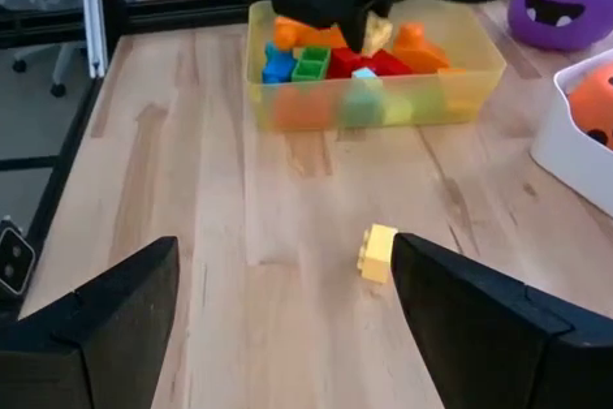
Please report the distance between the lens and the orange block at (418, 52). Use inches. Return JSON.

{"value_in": 19}

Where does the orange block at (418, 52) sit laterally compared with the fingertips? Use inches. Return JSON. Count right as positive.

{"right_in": 7}

